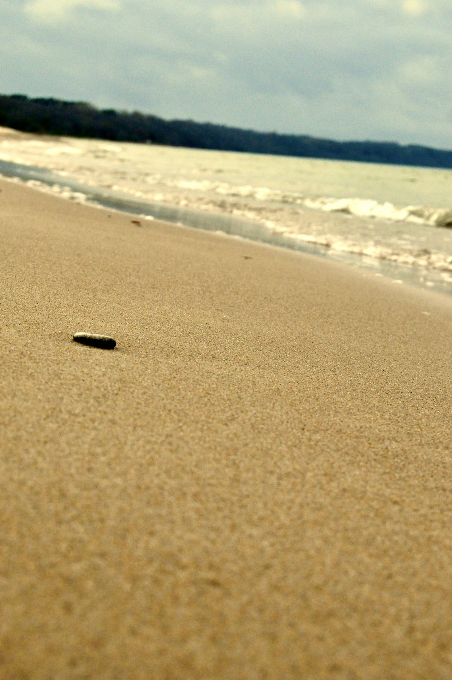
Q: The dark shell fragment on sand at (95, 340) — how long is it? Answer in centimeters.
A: 4.2 cm
